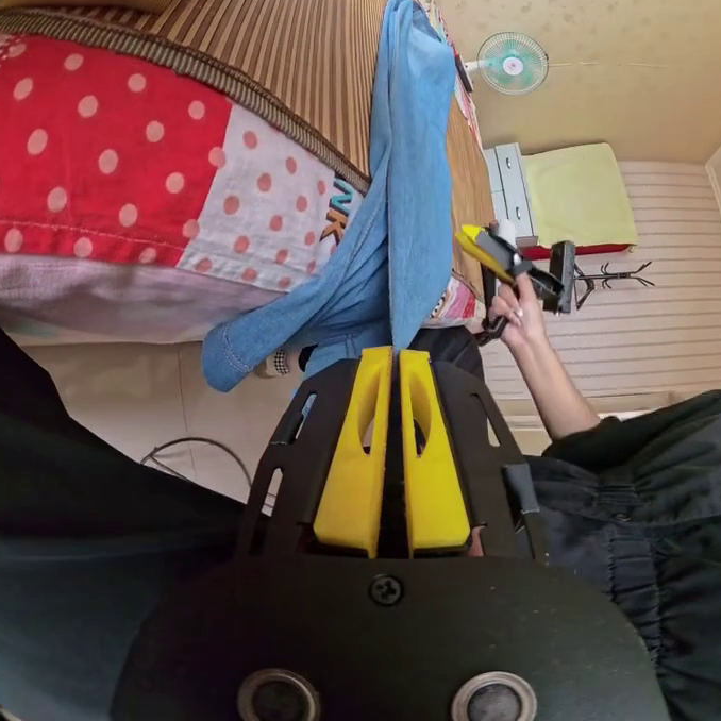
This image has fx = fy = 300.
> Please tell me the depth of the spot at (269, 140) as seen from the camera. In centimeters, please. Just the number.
20.9
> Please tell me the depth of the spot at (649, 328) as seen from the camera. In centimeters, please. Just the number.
262.1
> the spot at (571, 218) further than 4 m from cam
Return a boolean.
false
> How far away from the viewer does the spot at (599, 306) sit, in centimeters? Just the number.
296.1
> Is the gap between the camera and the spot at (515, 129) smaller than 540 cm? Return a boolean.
true
